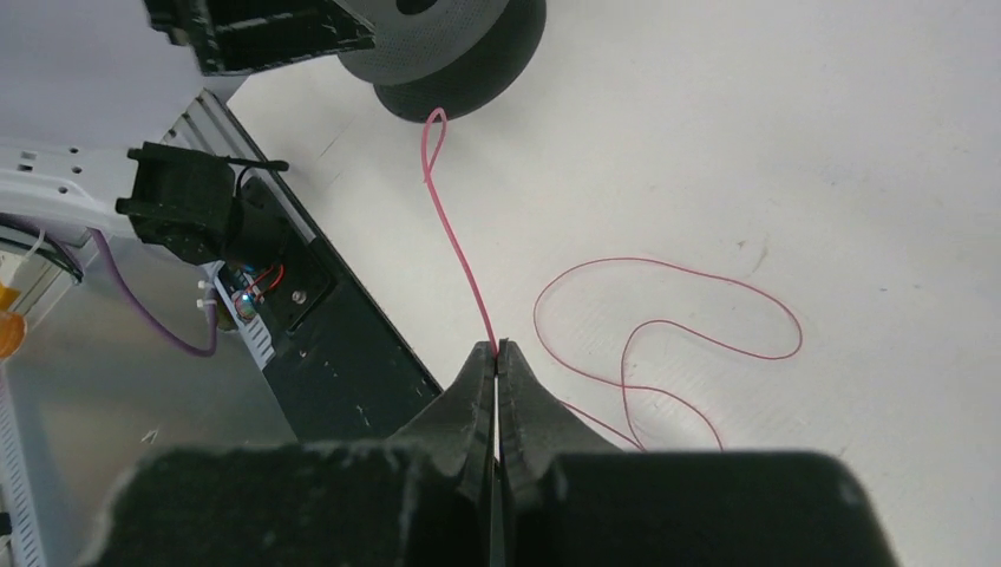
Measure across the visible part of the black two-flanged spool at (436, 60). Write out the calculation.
True size ≈ 17.4 cm
Opposite edges: (341, 60), (529, 60)
Size in pixels = 529 − 341 = 188 px
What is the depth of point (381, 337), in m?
0.45
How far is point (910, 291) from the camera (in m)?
0.30
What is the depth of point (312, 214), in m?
0.53
